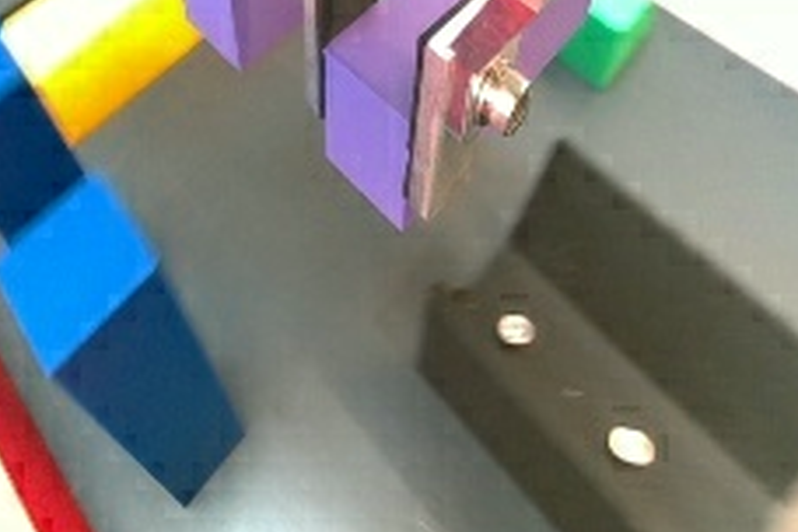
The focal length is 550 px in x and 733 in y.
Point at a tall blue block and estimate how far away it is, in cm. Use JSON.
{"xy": [96, 306], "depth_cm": 12.6}
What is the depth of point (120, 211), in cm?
13.6
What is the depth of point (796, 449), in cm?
18.5
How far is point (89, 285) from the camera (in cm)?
12.9
